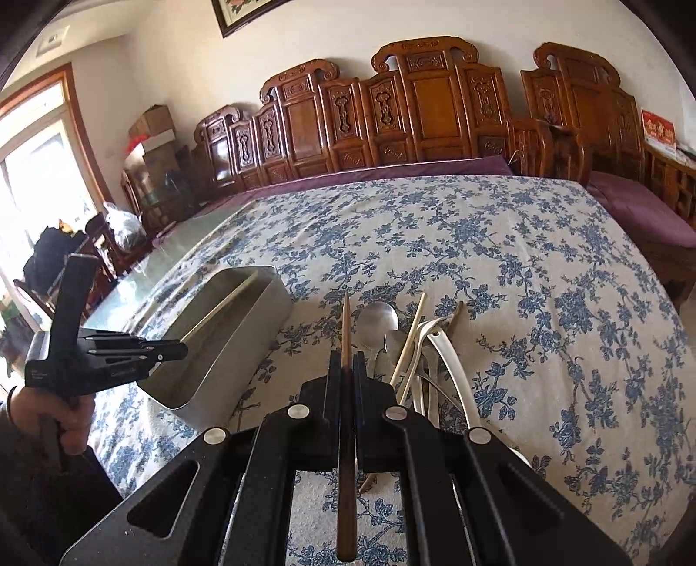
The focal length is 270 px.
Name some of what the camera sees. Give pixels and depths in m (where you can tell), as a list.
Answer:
- dark brown chopstick [346,331]
- flowered cloth [544,270]: 0.268 m

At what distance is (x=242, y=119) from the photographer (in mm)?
1366

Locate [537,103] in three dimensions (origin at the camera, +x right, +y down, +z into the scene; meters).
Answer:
(0.860, -0.857, 0.740)

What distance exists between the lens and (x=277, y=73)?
1.13 m

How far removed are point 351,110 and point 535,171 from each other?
3.049 feet

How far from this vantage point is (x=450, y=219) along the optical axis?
0.41 m

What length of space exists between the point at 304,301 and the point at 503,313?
0.24 metres

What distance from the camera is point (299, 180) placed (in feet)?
4.42

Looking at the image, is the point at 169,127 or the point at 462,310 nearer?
the point at 462,310

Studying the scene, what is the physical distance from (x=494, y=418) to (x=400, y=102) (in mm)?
1316

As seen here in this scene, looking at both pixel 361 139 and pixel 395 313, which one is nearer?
pixel 395 313

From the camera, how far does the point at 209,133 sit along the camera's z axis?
148.9 cm

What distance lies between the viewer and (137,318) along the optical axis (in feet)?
1.46

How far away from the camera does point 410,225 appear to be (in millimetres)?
426

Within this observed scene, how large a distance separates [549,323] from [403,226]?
280 millimetres

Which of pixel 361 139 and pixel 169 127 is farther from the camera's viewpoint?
pixel 169 127

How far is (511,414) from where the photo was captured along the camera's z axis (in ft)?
0.55

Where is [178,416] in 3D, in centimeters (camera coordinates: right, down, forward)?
(-15.5, 11.3, 19.3)
